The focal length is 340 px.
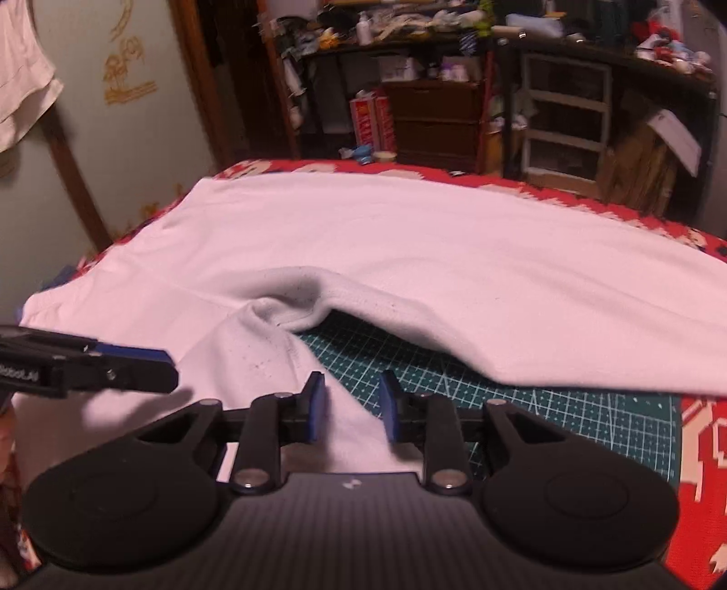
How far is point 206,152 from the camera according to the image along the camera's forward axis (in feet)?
4.813

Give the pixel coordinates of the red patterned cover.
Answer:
(700, 431)

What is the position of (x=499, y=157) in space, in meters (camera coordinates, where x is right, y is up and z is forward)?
(0.672, 0.653, 1.338)

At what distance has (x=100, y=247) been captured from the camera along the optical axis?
44.60 inches

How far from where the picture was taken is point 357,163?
0.435 metres

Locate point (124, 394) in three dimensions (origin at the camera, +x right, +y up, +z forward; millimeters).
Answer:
(-149, -62, 180)

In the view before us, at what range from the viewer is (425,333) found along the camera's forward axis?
0.534 ft

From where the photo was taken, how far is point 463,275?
0.213 m

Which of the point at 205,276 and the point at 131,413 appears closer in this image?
the point at 131,413

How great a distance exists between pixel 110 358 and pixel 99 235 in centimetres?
139.8

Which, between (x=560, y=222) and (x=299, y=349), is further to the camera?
(x=560, y=222)

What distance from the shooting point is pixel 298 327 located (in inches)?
8.06

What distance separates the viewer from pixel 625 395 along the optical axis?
13.2 centimetres

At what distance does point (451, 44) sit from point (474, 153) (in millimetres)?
577

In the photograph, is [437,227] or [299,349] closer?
[299,349]

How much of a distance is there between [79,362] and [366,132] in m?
2.017

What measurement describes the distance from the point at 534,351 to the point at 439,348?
0.054m

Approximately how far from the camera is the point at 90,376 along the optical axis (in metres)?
0.119
